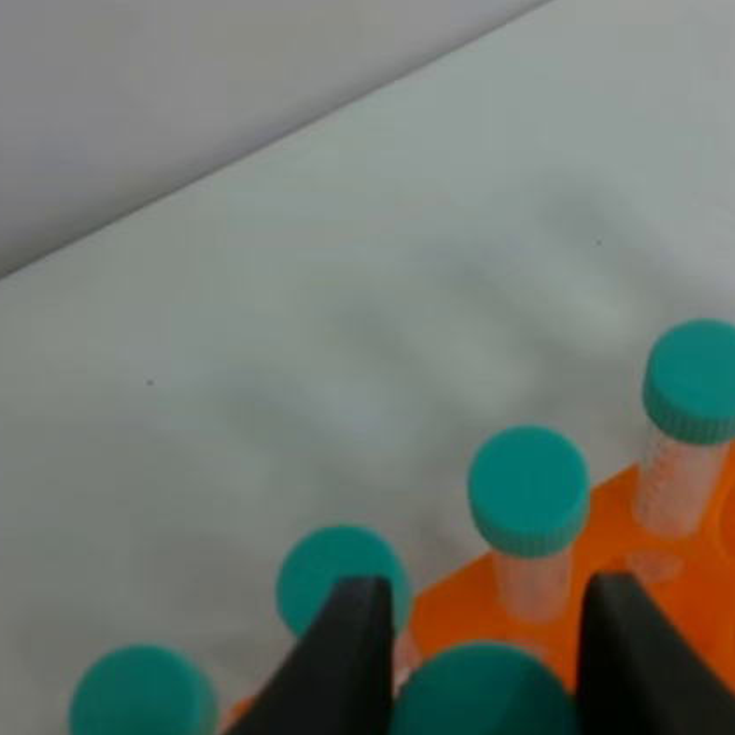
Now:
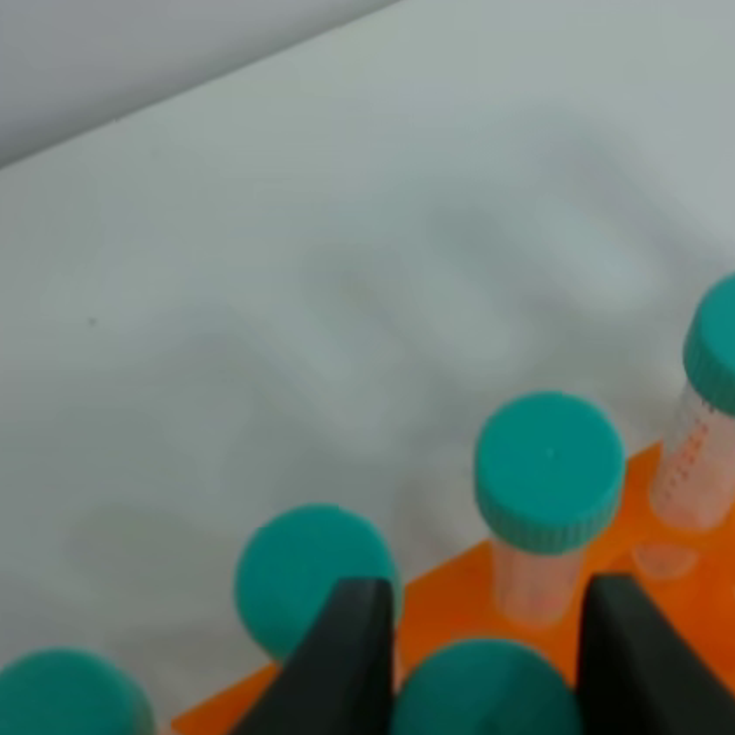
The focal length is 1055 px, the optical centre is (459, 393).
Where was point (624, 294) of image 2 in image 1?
[612, 329]
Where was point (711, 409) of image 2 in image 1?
[666, 436]
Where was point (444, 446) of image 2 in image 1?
[452, 470]
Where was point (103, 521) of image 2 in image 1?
[151, 544]
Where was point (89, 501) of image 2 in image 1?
[139, 527]
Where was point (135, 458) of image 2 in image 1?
[178, 487]
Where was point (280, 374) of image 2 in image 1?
[304, 409]
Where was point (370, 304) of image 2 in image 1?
[384, 344]
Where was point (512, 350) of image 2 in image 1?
[512, 382]
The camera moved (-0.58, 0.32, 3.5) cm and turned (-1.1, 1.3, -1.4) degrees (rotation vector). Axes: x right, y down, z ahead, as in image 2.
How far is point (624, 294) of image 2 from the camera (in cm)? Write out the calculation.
Match in image 1: (612, 329)
Lens distortion: small
Without the rotation = (612, 329) rotated by (1.1, -1.3, 1.4) degrees = (590, 312)
Disparity in x = 590 - 624 = -34 px
Pixels from centre = 590 - 459 = 131 px
Depth = (focal length * move right - pixels from centre * move ahead) / disparity = (1055 * (-0.58) - 131 * 3.5) / (-34) = (-611.9 - 458.5) / (-34) = -1070.4 / (-34) = 31.5 cm
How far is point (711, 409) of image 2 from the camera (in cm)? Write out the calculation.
Match in image 1: (666, 436)
Lens distortion: small
Without the rotation = (666, 436) rotated by (1.1, -1.3, 1.4) degrees = (640, 420)
Disparity in x = 640 - 711 = -71 px
Pixels from centre = 640 - 459 = 181 px
Depth = (focal length * move right - pixels from centre * move ahead) / disparity = (1055 * (-0.58) - 181 * 3.5) / (-71) = (-611.9 - 633.5) / (-71) = -1245.4 / (-71) = 17.5 cm
